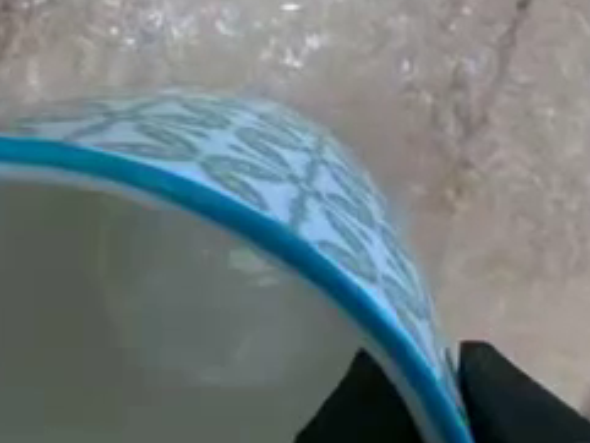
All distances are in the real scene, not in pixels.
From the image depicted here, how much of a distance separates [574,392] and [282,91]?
9.6 centimetres

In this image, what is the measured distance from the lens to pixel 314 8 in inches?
6.76

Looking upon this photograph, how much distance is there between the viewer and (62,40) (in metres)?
0.18

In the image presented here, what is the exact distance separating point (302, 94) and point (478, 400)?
0.10m

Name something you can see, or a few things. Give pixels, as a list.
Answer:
- mug (40, 385)

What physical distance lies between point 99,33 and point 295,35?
0.04 metres

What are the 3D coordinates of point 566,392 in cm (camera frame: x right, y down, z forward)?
(6.4, 4.0, 17.9)

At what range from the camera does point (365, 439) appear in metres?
0.07

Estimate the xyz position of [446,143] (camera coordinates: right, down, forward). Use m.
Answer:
(0.034, -0.017, 0.173)

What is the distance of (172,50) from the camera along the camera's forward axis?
0.18m

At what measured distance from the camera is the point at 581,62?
0.17 meters

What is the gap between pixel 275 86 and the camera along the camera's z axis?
175 mm

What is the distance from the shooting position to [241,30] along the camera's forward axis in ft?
0.57

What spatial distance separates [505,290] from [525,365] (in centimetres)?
1.9

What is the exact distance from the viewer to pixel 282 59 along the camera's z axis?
0.17 m
